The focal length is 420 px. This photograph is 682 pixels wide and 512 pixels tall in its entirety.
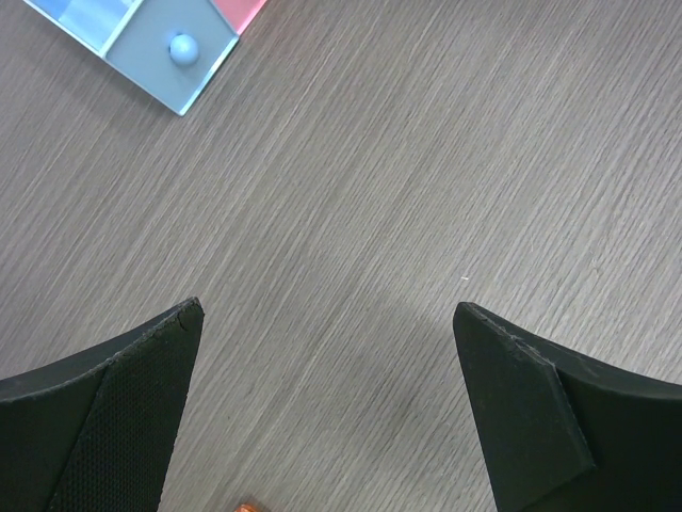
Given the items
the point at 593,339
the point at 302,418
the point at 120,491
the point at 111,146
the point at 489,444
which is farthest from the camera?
the point at 111,146

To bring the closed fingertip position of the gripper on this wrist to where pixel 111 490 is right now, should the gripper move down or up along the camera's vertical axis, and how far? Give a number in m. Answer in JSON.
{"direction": "down", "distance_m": 0.031}

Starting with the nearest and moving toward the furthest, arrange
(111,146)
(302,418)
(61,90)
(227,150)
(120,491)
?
(120,491) < (302,418) < (227,150) < (111,146) < (61,90)

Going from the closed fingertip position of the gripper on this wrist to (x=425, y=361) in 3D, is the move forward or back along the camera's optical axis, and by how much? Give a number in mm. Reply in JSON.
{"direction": "forward", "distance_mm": 90}

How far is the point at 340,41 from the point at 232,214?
0.143 metres

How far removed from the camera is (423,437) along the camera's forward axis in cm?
23.2

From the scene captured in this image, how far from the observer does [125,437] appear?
94 mm

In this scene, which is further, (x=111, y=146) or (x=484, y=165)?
(x=111, y=146)

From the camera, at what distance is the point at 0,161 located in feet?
1.120

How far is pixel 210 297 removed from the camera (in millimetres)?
277

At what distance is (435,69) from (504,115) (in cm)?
5.5

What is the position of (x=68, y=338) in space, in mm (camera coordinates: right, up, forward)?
(-195, -57, 295)

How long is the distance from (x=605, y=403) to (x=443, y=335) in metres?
0.172

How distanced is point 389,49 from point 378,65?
0.044 feet

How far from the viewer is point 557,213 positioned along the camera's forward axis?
0.782 feet

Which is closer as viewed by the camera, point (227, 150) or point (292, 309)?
point (292, 309)

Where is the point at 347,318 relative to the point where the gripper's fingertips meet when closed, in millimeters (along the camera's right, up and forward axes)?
(7, -18, 104)

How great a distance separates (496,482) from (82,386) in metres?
0.106

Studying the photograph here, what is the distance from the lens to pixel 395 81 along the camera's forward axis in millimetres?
276

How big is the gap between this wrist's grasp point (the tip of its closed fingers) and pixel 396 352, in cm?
10.7

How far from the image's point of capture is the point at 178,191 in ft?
0.976

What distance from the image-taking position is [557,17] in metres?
0.260

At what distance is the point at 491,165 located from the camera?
25.2cm

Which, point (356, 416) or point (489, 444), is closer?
point (489, 444)

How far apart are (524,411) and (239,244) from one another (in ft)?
0.714

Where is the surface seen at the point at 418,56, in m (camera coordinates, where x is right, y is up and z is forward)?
(0.051, 0.134, 0.276)

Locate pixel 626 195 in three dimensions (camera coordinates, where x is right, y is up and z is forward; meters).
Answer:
(0.159, 0.035, 0.232)
